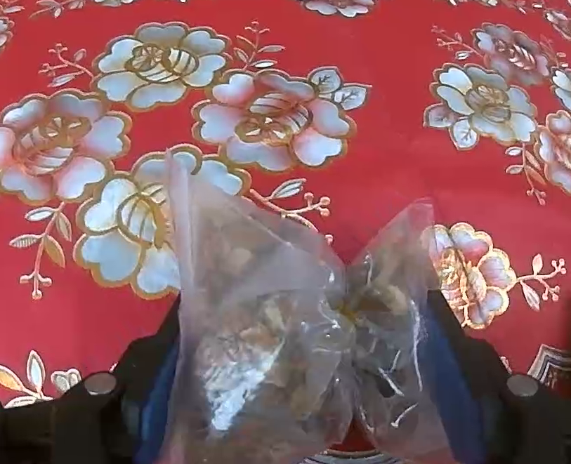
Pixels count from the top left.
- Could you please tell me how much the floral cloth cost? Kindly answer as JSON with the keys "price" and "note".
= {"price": null, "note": "The price can't be told from the photo."}
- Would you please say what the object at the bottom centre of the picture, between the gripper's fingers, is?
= It is a translucent plastic bag, gathered in at the middle, with some brownish contents.
- Determine whether point [555, 382] or the red tablecloth at [33, 42] is closer to the camera.
= point [555, 382]
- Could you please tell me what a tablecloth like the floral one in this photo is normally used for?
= It is normally used to cover a table, protecting and decorating its surface.
